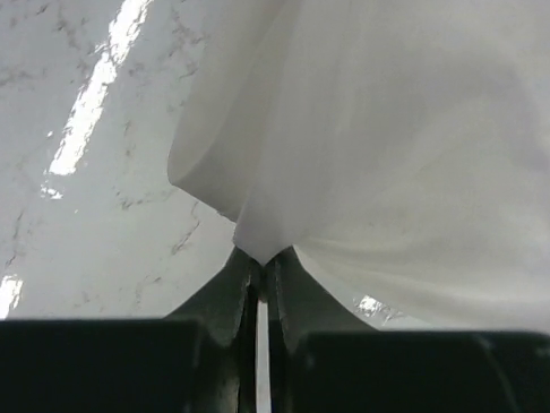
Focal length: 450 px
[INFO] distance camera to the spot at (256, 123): 18.8 centimetres
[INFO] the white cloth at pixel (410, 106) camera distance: 18.9 centimetres
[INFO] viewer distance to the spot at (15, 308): 20.9 centimetres
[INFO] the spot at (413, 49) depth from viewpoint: 17.9 centimetres
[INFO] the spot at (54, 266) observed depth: 20.3 centimetres
